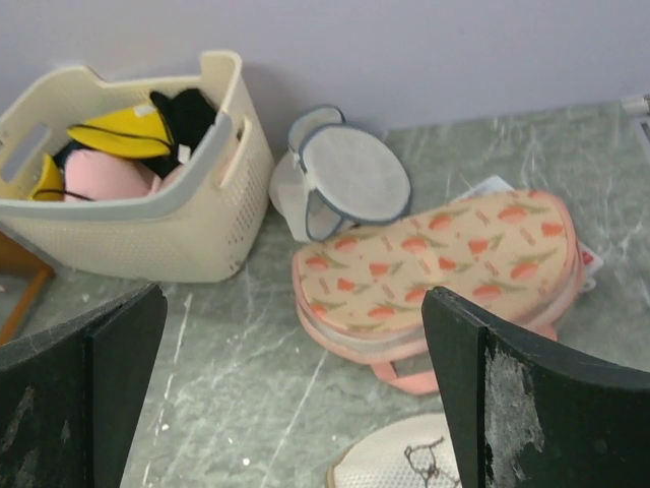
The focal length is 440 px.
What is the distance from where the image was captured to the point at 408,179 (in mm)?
619

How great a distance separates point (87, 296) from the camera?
25.52 inches

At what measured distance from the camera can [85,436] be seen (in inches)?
3.80

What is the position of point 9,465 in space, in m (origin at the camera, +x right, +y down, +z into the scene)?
(-0.054, 0.038, 0.072)

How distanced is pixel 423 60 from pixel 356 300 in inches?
13.46

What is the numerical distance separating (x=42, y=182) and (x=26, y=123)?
5.70 inches

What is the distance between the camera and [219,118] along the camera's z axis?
0.489 metres

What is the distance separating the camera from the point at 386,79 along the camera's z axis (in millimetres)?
634

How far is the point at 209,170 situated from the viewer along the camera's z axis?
474 millimetres

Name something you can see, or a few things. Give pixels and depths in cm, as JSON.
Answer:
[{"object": "pink pouch", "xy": [441, 265], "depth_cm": 52.1}]

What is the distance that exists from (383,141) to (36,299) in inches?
23.44

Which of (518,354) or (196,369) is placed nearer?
(518,354)

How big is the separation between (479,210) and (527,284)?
0.351ft

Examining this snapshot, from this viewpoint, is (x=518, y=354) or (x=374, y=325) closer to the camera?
(x=518, y=354)

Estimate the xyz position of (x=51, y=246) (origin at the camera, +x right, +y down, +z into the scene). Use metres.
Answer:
(-0.382, 0.004, 0.597)

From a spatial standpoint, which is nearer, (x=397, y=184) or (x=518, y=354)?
(x=518, y=354)

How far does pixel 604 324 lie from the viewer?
1.523 ft

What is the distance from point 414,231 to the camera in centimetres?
55.1
